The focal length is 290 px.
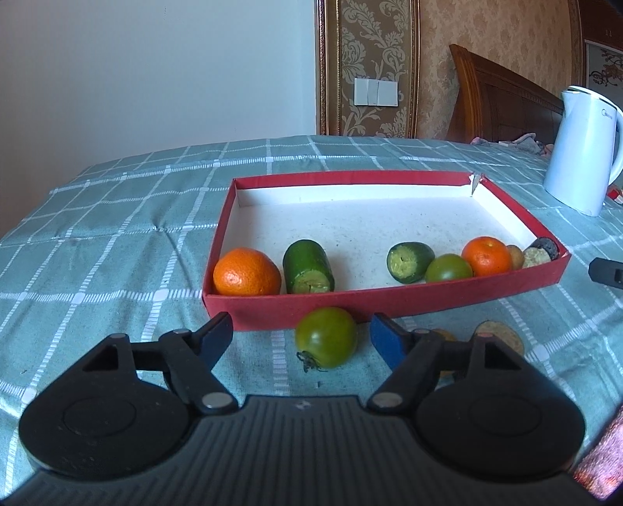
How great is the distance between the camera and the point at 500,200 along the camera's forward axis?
295 mm

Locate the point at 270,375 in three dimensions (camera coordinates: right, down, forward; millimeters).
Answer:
(-18, 73, 152)

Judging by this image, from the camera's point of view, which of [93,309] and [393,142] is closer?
[93,309]

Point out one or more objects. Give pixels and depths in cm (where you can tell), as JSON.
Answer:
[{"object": "green tomato", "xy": [326, 337], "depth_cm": 14.3}, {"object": "worktop", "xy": [97, 241], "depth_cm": 26.9}, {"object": "kettle", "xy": [584, 148]}, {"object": "red tray", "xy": [389, 302], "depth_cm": 17.1}]

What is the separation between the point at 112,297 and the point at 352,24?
2.959 ft

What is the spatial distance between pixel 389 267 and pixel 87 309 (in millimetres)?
246

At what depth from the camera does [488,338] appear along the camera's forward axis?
83 mm

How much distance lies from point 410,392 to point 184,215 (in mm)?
308

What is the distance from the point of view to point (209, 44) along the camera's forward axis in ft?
2.058

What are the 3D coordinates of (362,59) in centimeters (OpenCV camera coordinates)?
(18.5, -57.5, 74.6)

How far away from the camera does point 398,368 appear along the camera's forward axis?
0.074m

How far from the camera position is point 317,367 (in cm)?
15.2

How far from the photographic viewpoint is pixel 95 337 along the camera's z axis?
16.2 cm

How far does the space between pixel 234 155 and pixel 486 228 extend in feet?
1.428

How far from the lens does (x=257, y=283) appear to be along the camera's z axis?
0.544 feet

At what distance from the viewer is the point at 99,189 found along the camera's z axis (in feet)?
1.350

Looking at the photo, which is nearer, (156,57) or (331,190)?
(331,190)

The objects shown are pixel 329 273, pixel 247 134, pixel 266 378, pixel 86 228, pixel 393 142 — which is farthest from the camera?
pixel 247 134
